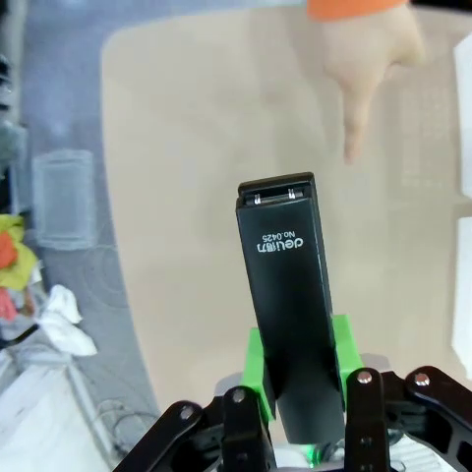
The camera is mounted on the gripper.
Could a parallel gripper set to 4 cm close around the small black stapler? yes
Distance of the small black stapler from the lens? 12.9 cm
